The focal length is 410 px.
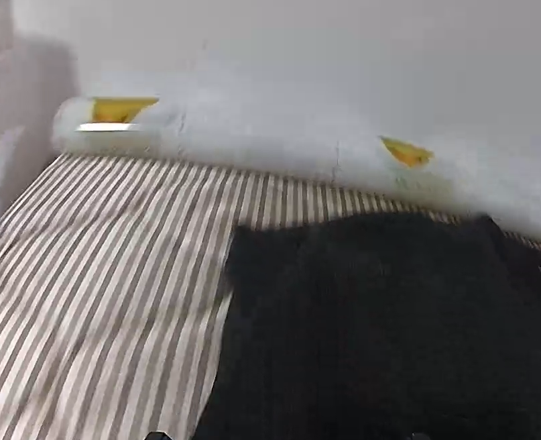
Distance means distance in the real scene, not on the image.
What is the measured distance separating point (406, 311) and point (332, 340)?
0.049m

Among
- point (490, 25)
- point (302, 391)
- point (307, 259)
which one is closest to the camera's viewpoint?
point (302, 391)

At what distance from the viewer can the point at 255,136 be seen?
1.077 feet

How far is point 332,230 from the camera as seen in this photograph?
10.38 inches

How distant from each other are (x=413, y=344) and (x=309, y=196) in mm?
166

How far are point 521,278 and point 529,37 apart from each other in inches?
9.32

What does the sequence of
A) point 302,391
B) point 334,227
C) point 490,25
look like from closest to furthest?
1. point 302,391
2. point 334,227
3. point 490,25

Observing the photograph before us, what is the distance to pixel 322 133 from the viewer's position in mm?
344

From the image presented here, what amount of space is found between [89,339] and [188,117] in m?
0.203

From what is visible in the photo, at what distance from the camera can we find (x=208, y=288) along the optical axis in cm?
22.5

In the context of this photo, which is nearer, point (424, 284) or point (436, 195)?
point (424, 284)

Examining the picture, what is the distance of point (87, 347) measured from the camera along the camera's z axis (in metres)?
0.177

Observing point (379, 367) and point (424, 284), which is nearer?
point (379, 367)

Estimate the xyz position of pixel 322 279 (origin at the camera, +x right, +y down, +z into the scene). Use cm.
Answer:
(2.7, 3.1, 21.4)

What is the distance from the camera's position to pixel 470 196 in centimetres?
33.2

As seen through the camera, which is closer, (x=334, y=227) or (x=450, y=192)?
(x=334, y=227)

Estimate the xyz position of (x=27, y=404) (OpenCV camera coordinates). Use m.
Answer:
(-0.108, 0.073, 0.145)

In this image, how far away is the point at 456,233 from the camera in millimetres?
290

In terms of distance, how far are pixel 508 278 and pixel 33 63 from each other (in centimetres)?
43.0

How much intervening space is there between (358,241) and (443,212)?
0.403 feet

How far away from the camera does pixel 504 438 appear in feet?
0.466

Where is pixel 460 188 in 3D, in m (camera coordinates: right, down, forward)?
(0.163, -0.035, 0.333)

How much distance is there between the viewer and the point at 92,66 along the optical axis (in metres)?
0.352
